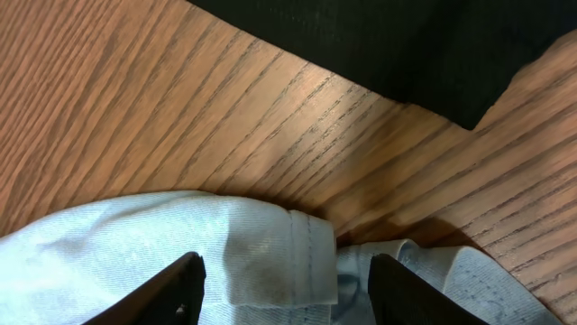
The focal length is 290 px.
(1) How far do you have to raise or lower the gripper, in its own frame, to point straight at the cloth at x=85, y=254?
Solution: 2.9 centimetres down
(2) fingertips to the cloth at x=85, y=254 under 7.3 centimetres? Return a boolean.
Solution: false
